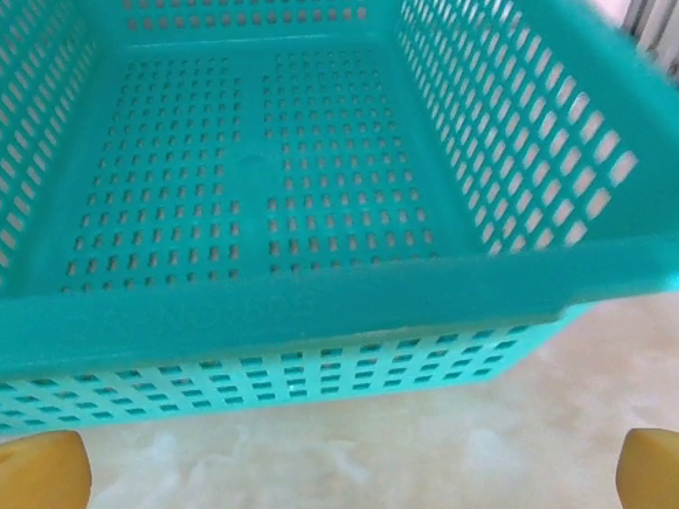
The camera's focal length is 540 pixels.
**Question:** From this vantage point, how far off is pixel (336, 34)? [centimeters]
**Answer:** 38.2 cm

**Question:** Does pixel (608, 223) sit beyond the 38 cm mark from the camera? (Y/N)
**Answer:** N

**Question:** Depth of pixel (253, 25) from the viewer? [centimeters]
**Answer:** 37.5 cm

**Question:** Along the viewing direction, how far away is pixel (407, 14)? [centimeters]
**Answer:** 35.2 cm

